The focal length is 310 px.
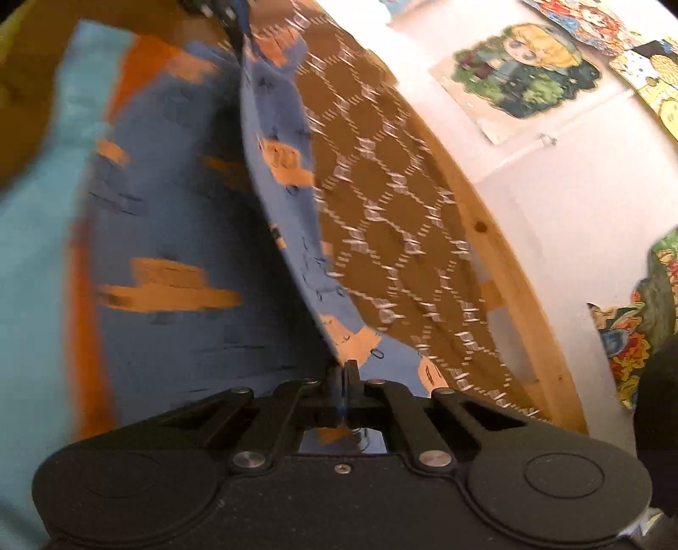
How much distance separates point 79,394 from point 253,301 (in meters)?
0.142

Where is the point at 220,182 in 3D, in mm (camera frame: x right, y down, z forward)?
(-107, -96, 250)

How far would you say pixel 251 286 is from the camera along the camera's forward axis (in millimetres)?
232

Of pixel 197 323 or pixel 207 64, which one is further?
pixel 207 64

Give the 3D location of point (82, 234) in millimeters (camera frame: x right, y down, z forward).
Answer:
(-151, -34, 136)

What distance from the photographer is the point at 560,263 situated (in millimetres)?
471

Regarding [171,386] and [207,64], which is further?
[207,64]

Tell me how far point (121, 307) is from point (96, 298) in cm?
1.6

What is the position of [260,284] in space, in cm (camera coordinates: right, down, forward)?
(-6.3, -0.6, 23.8)

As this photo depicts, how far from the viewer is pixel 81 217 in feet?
0.454

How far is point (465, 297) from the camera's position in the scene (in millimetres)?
468

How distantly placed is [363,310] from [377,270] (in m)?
0.078

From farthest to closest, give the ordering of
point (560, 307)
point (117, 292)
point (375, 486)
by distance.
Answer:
point (560, 307) > point (117, 292) > point (375, 486)

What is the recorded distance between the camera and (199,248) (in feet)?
0.690

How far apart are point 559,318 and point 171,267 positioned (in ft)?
1.888

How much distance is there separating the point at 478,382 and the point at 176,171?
1.356 ft

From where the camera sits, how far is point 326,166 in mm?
362

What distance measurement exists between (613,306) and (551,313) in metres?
0.132

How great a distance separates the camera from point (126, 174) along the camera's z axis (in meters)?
0.179

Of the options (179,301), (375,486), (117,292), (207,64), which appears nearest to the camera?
(375,486)

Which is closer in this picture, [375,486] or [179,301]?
[375,486]

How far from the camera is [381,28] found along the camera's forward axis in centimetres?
63.8

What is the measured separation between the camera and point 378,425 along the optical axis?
0.093 m
